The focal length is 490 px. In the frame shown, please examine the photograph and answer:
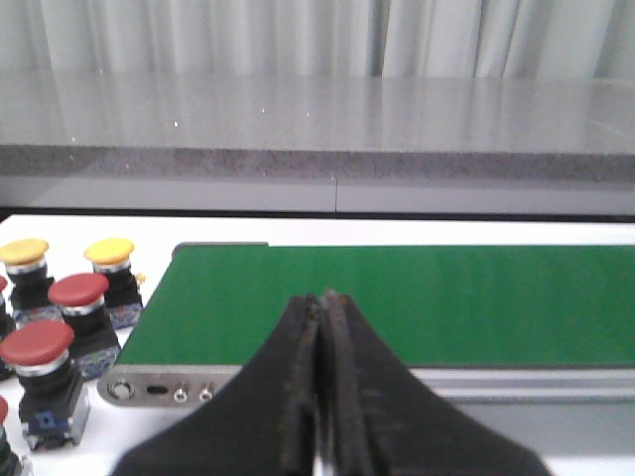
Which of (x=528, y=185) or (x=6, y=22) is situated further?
(x=6, y=22)

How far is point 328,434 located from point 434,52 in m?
0.980

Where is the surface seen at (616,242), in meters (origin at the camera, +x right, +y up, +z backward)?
(0.347, -0.031, -0.572)

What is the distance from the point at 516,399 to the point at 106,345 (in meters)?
0.279

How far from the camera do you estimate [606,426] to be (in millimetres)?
323

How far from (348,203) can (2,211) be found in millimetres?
450

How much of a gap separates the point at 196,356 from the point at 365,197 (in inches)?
14.73

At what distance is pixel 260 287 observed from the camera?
354mm

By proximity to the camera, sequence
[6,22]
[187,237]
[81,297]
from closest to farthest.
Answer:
[81,297] < [187,237] < [6,22]

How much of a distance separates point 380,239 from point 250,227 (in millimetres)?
160

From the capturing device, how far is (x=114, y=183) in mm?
614

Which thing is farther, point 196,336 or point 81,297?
point 81,297

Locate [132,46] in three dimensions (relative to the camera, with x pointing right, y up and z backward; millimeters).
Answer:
(-371, 339, -977)

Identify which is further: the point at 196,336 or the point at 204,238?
the point at 204,238

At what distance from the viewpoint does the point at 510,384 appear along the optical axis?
27.7cm

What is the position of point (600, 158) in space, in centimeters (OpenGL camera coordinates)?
(33.1, 6.8, -57.6)

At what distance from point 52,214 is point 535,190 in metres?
0.618

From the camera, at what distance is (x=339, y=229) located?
0.597 meters

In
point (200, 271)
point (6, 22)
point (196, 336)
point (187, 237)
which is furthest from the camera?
point (6, 22)

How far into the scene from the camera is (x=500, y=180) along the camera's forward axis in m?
0.594

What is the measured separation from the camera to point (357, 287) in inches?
13.98

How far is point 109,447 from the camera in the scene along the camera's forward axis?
30.7 cm

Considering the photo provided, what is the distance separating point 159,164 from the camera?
597 mm
